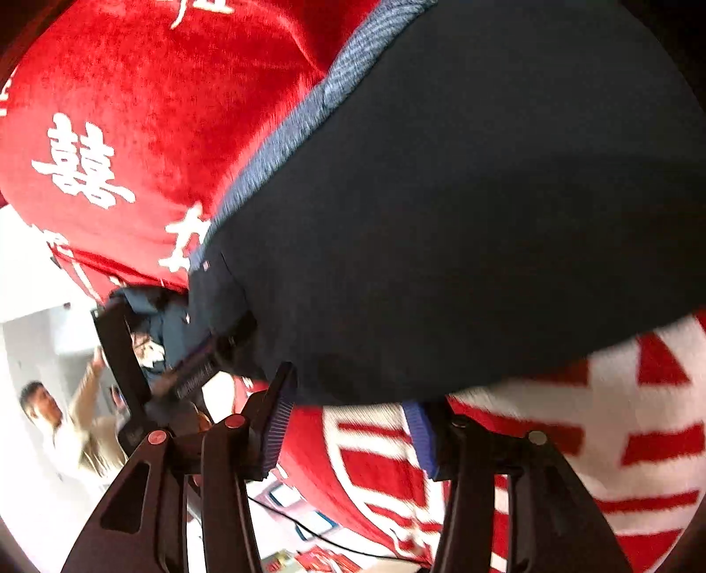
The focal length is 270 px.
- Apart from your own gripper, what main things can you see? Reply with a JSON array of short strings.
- ["black cloth item", "red fabric with white designs", "person in a light top"]
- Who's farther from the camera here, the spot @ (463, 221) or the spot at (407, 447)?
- The spot at (407, 447).
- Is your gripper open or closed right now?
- My gripper is open.
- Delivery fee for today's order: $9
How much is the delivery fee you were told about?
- $9
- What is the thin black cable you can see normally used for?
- Carrying power or data
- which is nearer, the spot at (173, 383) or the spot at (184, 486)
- The spot at (184, 486).
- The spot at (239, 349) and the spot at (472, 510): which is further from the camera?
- The spot at (239, 349).
